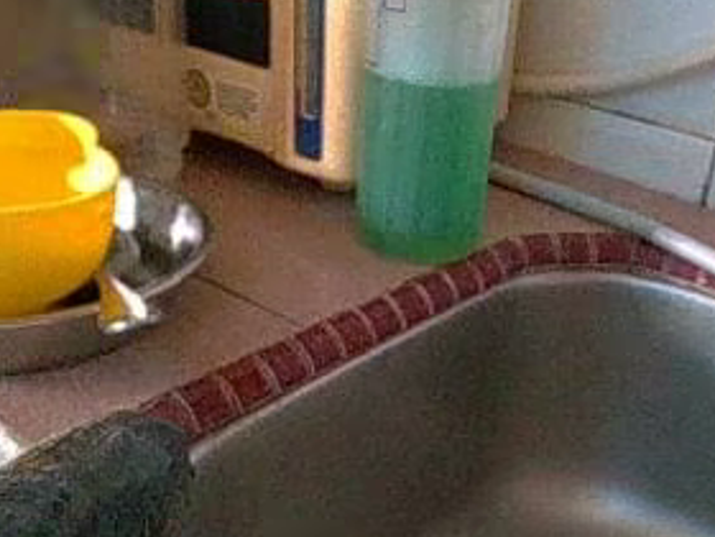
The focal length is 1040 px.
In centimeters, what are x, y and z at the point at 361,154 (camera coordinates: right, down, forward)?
(0.2, -5.1, 47.8)

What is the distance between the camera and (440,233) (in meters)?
0.47

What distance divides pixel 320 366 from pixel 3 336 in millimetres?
118

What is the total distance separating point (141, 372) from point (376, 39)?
178mm

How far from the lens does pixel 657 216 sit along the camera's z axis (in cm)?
55.6

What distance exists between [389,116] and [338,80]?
0.04m

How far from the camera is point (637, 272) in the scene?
50.7 centimetres

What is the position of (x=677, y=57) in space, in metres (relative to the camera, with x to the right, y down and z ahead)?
(0.174, -0.114, 0.560)

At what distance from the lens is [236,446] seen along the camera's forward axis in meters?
0.37

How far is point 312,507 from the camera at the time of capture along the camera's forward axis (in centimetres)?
41.5

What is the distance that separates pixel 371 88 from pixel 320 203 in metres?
0.09

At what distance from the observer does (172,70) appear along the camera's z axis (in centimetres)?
52.8

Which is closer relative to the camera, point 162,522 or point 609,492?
point 162,522

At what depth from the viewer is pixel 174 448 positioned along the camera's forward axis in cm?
9.7

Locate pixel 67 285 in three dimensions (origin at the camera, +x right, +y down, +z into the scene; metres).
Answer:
(-0.104, 0.007, 0.375)

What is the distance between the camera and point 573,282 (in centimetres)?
50.8

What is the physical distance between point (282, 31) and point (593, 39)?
0.20m

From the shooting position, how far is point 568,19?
60.2 cm

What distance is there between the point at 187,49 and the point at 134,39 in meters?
0.03
